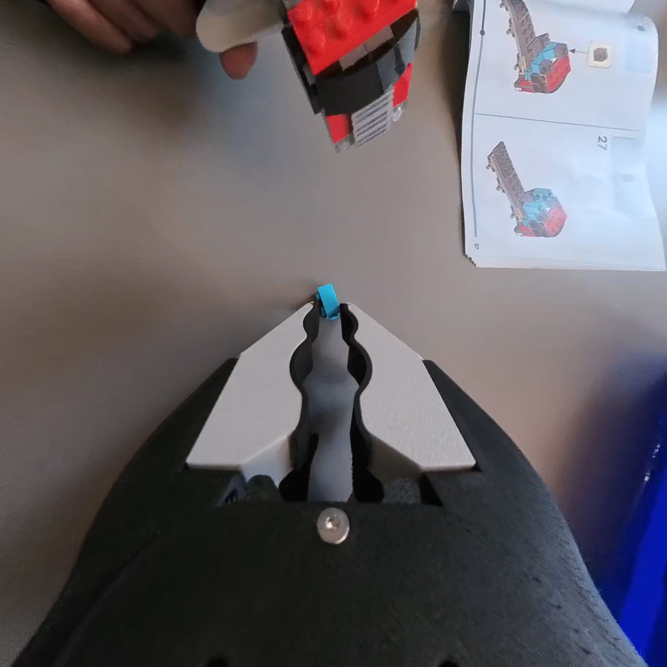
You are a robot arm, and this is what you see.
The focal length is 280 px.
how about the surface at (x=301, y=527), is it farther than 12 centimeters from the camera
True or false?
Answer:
false
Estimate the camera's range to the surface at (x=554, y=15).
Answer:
17.5 centimeters
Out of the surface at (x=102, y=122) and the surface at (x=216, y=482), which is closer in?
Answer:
the surface at (x=216, y=482)
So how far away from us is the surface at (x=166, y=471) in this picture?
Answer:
6.2 centimeters
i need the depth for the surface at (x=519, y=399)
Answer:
15.7 centimeters
